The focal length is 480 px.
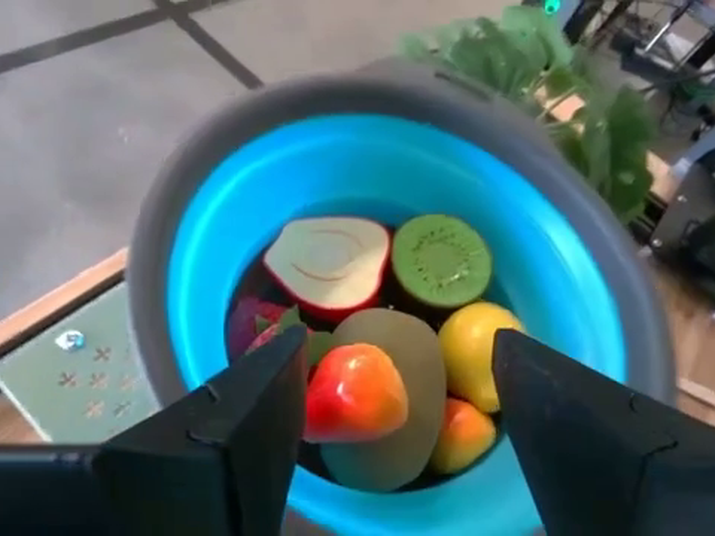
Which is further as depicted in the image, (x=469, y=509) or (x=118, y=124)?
(x=118, y=124)

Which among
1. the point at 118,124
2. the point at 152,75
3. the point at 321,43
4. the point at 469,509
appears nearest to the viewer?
the point at 469,509

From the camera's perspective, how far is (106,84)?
5.251ft

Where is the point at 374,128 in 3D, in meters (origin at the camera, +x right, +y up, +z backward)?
(0.008, 0.065, -0.226)

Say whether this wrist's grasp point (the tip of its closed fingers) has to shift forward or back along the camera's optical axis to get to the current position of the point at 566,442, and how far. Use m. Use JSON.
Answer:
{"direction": "back", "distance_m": 0.034}

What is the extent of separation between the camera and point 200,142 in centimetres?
17.6

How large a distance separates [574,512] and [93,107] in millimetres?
1789

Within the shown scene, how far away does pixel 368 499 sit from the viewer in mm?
161

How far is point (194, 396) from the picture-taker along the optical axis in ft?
0.24

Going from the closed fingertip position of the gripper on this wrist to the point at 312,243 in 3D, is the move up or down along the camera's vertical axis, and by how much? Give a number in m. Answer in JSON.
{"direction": "up", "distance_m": 0.032}

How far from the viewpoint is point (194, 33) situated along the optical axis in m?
1.86

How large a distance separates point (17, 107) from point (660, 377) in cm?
179.0

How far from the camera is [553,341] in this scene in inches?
8.78

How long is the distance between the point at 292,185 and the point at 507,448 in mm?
147

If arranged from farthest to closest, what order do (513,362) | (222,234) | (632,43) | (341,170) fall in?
(632,43) > (341,170) > (222,234) > (513,362)

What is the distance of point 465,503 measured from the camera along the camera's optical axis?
0.17 metres

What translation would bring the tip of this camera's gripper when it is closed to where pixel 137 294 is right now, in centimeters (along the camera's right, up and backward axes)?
(-7.4, 1.2, -3.0)

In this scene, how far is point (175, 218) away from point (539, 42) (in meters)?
0.28

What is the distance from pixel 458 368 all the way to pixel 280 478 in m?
0.14

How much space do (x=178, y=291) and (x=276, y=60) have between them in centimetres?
195.0

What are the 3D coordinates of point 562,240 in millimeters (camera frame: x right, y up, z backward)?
(97, 13, -227)

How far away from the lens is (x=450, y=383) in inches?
8.41

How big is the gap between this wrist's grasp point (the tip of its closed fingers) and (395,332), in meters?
0.08

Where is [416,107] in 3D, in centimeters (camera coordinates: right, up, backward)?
(2.7, 7.4, -22.4)

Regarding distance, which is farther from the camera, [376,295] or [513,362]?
[376,295]

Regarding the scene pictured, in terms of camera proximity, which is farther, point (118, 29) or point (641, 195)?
point (118, 29)

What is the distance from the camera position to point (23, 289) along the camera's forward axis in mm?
1172
